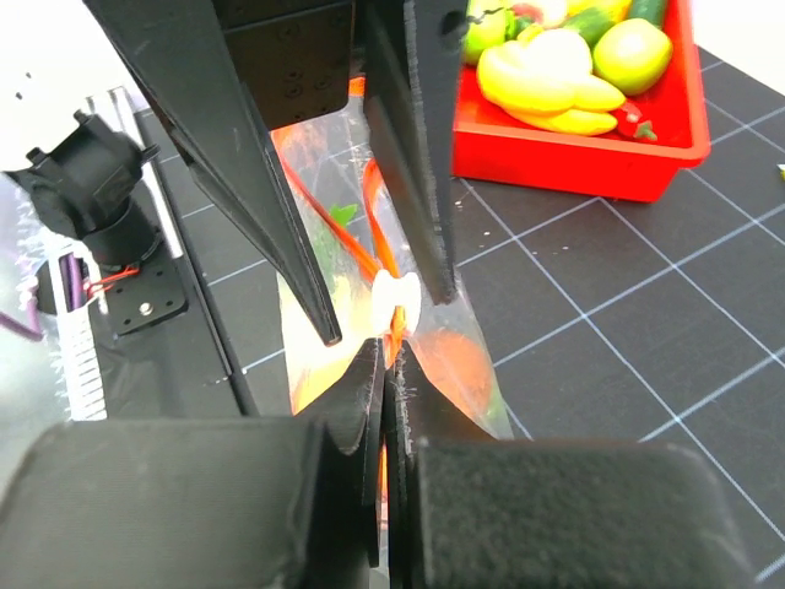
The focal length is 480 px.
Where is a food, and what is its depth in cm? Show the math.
Location: (633, 54)
Edge pixels: (604, 35), (662, 75)
Size in the image = sqrt((662 - 604)^2 + (75 - 35)^2) = 70 px
Physical size: about 7.9 cm
Depth = focal length * physical size / size in the image = 480 * 7.9 / 70 = 54.2 cm
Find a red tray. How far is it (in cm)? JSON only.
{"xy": [497, 147], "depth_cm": 46.9}
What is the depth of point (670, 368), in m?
0.40
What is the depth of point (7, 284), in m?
0.48
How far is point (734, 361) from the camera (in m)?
0.40
